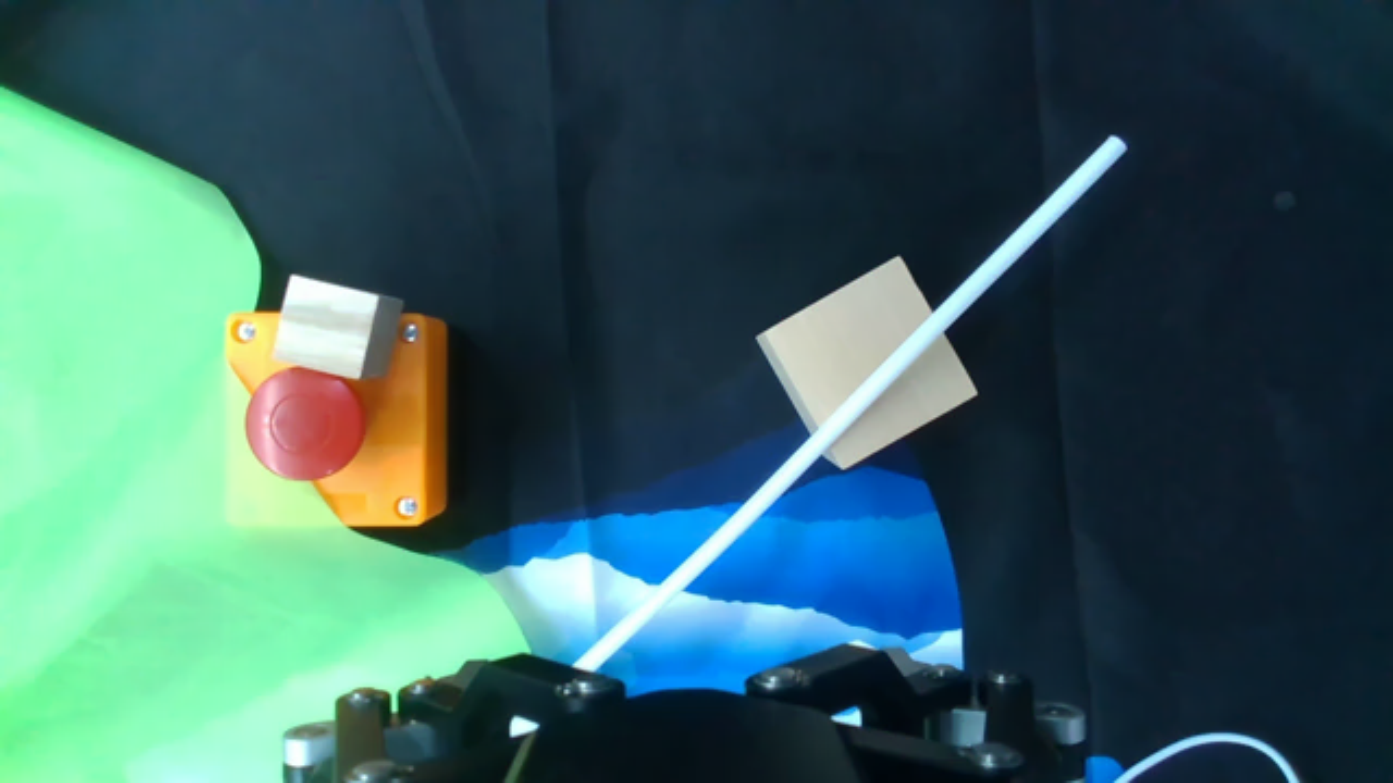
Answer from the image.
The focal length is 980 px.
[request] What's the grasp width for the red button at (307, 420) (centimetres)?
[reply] About 3.8 centimetres across.
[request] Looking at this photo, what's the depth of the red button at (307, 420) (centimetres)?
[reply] It's roughly 33.6 centimetres from the lens.
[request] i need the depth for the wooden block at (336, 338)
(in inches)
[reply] 13.0 inches.
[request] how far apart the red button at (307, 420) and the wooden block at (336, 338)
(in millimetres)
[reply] That's roughly 31 millimetres.
